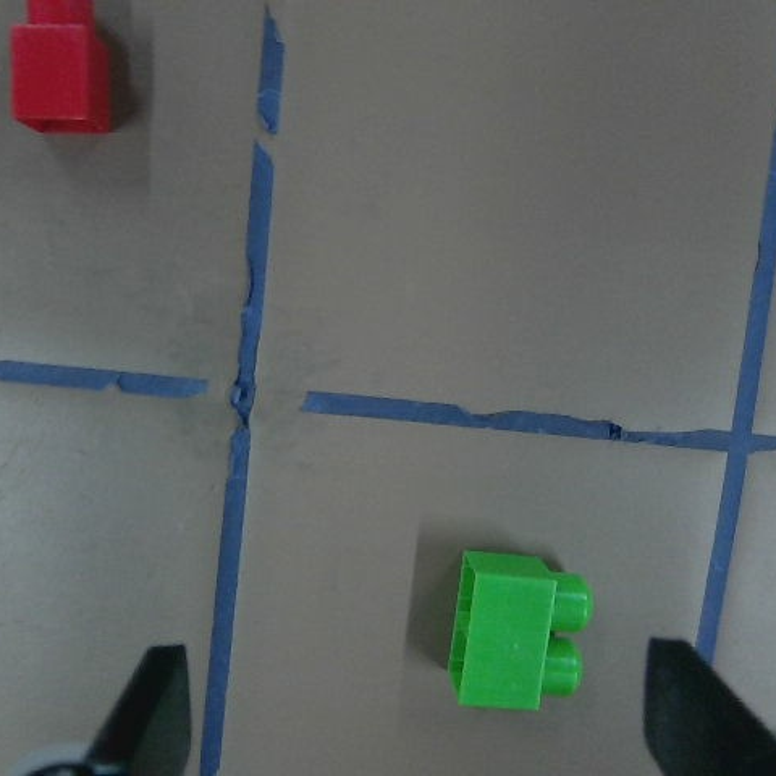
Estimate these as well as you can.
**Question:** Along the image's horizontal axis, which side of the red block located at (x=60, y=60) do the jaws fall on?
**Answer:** right

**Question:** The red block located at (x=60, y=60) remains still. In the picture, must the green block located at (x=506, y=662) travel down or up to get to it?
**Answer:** up

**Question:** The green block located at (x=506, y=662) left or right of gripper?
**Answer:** right

